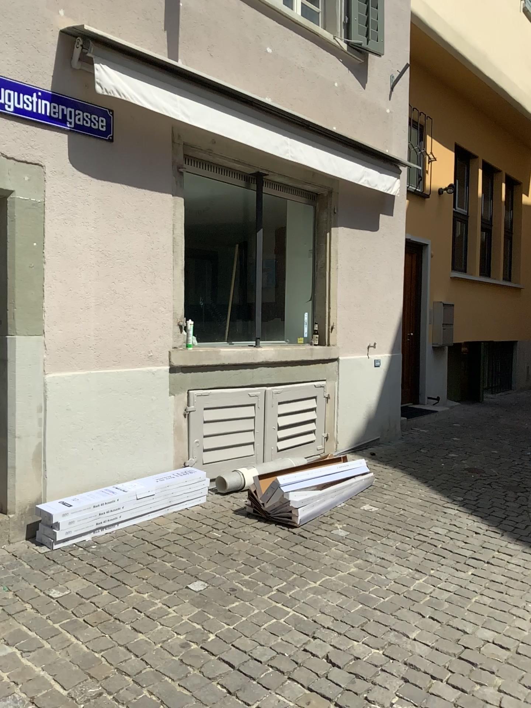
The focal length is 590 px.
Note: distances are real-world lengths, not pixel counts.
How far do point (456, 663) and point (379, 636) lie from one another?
0.35 m

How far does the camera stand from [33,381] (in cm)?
363

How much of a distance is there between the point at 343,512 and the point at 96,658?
2220 mm

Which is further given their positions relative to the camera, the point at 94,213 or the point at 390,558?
the point at 94,213

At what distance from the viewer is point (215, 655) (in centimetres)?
250

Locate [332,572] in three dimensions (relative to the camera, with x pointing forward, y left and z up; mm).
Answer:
(3305, -365, -1235)

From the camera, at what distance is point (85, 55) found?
12.3 feet

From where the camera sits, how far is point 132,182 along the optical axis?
13.5 ft

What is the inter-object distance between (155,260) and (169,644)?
8.49 feet

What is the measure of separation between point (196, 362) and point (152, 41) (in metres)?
2.32

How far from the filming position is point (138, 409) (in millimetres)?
4211

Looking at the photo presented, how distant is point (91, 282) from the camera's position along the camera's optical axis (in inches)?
153

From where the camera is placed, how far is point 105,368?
13.1 feet

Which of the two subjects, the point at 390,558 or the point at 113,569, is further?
the point at 390,558

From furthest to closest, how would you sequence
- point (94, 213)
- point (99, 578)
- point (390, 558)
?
point (94, 213) > point (390, 558) > point (99, 578)

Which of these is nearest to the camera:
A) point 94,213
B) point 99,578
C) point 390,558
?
point 99,578

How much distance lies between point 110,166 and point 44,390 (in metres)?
1.55

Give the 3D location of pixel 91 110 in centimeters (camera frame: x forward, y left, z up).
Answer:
(380, 113, 155)

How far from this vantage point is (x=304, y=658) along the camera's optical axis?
99.3 inches

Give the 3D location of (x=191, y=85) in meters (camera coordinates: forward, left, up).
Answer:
(4.21, 0.54, 1.90)

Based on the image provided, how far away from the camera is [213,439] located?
482 centimetres

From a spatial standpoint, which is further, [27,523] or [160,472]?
[160,472]

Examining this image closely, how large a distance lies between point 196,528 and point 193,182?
2702mm
